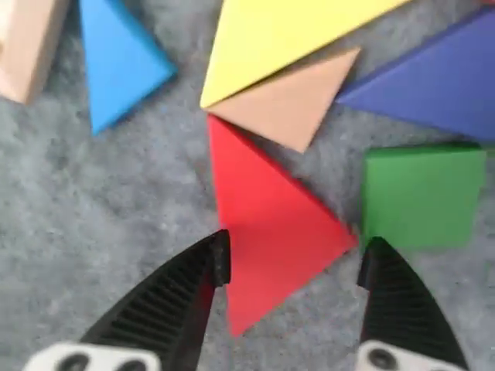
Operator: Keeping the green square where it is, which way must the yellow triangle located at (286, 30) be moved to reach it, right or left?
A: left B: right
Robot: B
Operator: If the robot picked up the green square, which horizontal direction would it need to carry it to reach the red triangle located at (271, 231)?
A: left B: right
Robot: A
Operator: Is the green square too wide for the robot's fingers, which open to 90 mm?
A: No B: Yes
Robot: A
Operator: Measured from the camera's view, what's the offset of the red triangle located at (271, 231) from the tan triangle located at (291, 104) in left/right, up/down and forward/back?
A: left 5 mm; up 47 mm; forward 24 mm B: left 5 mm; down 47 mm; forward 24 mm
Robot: B
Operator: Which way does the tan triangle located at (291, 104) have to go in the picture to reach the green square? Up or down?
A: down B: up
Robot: A
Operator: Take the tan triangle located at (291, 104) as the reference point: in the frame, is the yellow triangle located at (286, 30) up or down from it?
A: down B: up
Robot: B
